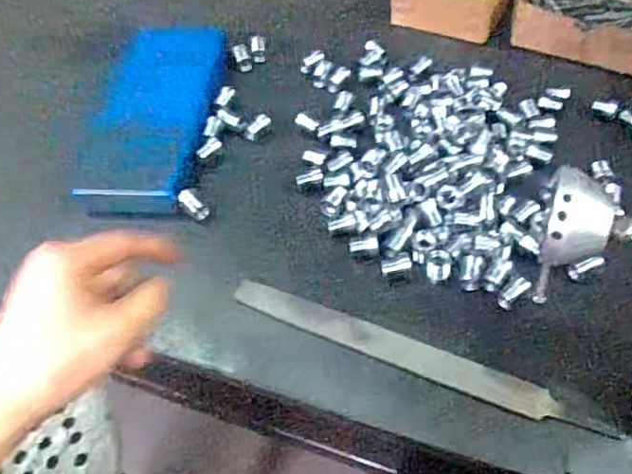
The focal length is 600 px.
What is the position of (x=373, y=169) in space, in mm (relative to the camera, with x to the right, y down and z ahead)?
(52, -60, 527)

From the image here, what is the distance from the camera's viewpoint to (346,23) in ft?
2.309

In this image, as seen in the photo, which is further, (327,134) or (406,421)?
(327,134)

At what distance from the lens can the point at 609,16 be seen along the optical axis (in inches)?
25.11

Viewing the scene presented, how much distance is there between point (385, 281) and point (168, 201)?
20.9cm

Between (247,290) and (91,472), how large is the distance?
0.173 m

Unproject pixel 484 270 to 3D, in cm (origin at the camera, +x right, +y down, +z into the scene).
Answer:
(13.6, 2.7, 46.8)

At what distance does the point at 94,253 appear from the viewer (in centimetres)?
34.6

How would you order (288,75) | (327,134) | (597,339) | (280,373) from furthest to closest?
(288,75), (327,134), (280,373), (597,339)

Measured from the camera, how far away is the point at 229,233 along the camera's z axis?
1.762ft

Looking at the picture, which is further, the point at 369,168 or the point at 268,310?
the point at 369,168

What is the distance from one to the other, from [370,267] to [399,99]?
8.39 inches

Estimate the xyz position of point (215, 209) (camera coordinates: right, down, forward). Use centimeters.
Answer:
(-8.7, -2.4, 55.1)

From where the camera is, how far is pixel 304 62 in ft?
2.178

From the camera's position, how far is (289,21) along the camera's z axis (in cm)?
70.9

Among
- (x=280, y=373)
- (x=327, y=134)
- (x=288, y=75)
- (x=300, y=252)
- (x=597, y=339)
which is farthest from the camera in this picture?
(x=288, y=75)

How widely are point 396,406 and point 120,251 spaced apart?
8.67 inches

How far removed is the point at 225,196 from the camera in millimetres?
558

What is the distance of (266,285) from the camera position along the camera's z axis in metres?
0.499

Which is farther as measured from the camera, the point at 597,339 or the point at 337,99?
the point at 337,99

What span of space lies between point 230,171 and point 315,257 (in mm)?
126

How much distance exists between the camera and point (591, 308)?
16.83 inches

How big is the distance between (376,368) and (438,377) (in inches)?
1.85
